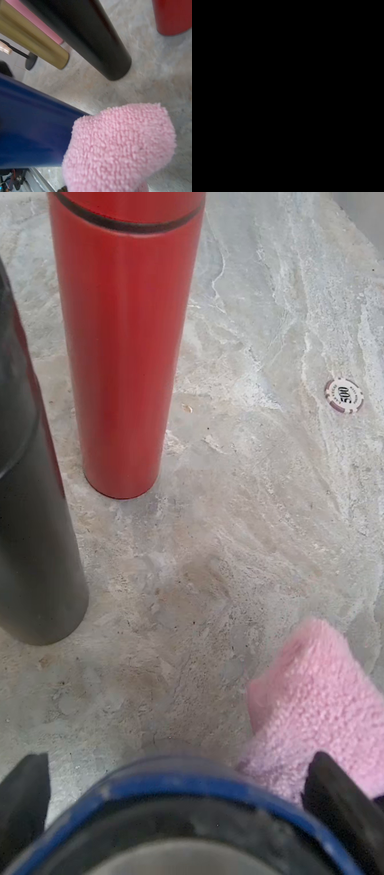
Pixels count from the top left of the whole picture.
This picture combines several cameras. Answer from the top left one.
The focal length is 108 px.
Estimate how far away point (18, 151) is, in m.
0.074
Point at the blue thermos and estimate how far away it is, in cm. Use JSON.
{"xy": [19, 126], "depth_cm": 7.1}
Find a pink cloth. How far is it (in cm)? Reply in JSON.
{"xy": [119, 146], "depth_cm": 5.4}
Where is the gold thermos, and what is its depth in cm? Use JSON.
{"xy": [24, 33], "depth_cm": 27.4}
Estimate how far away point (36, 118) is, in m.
0.074
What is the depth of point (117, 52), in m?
0.182
